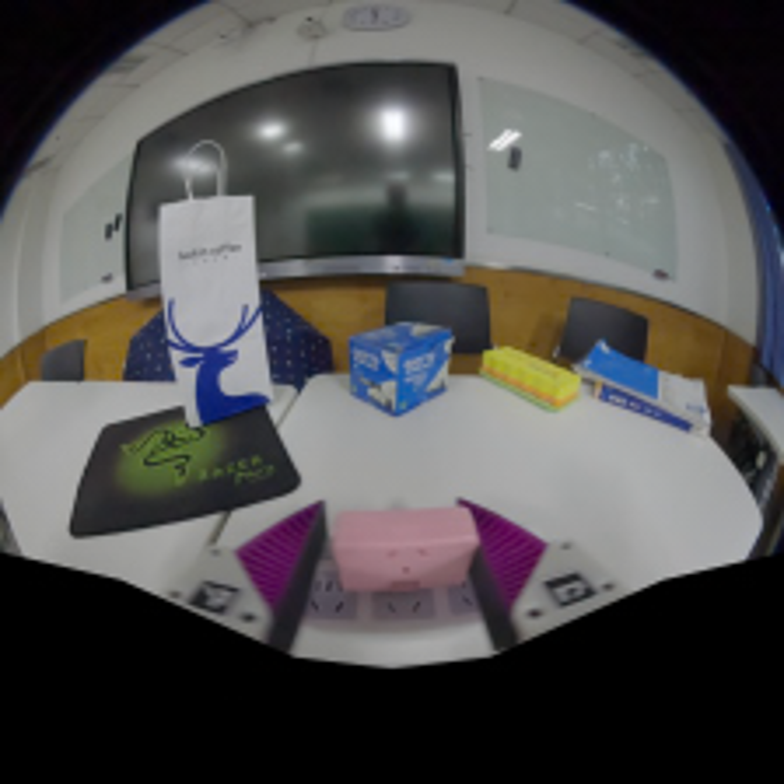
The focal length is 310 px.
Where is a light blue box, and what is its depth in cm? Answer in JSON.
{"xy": [397, 369], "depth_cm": 36.0}
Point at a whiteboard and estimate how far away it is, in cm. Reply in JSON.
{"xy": [582, 180], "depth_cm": 107.5}
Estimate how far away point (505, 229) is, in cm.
125.7
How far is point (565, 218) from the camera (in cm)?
119.9
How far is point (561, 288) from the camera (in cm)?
136.3
